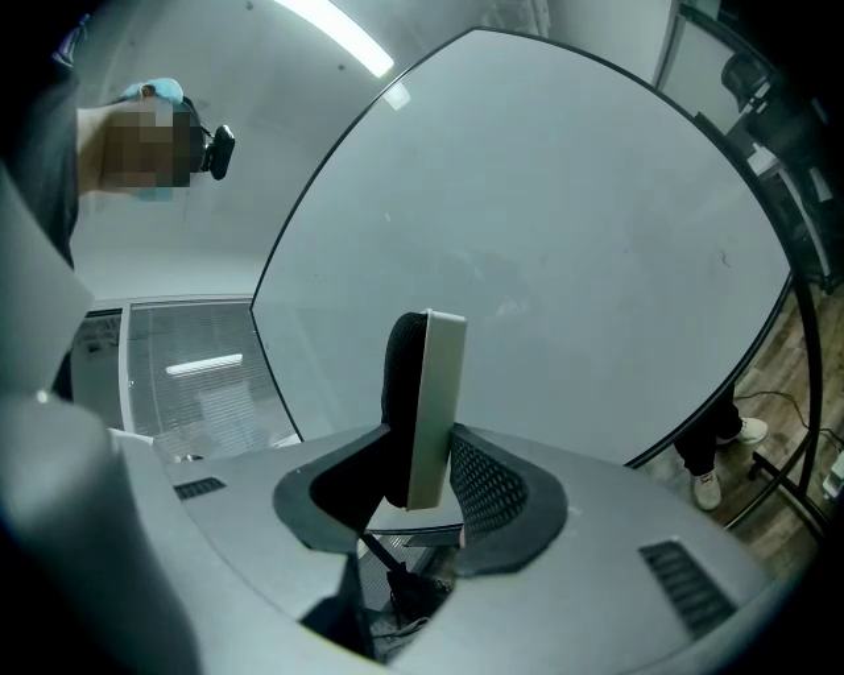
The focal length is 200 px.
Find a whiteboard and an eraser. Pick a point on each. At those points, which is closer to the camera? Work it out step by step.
Whiteboard: pixel (567, 239), depth ~ 19.1 cm
Eraser: pixel (425, 397), depth ~ 9.1 cm
Compare the depths: 9.1 < 19.1
Closer: eraser
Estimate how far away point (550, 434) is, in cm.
21.4
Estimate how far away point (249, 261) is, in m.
1.059
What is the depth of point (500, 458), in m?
0.061
